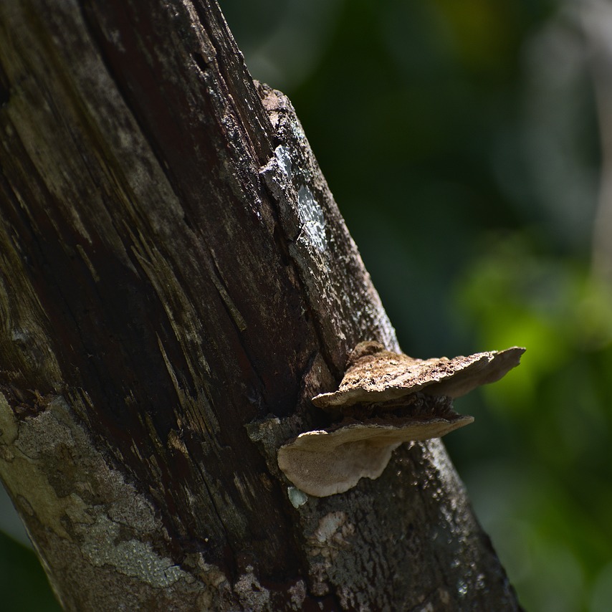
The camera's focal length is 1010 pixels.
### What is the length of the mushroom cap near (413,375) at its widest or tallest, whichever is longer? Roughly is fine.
about 60 millimeters

